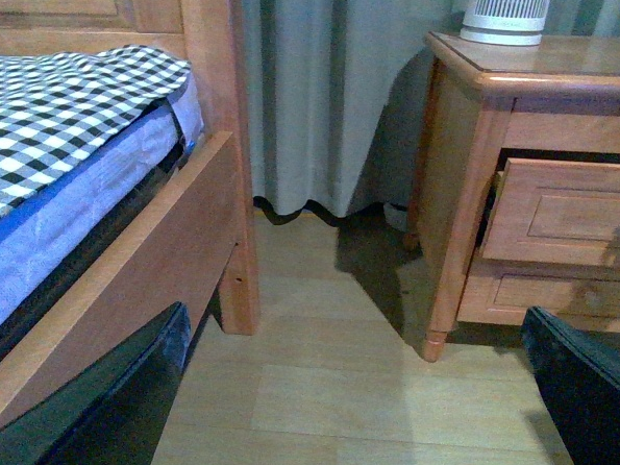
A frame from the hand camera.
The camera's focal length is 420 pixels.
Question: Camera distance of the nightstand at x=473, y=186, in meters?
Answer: The depth is 0.518 meters.

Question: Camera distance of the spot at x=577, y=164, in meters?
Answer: The depth is 0.488 meters.

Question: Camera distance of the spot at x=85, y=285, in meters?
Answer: The depth is 0.278 meters.

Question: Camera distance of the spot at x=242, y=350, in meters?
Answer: The depth is 0.726 meters.

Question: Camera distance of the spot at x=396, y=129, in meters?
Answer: The depth is 0.970 meters.

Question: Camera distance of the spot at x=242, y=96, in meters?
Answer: The depth is 0.562 meters.

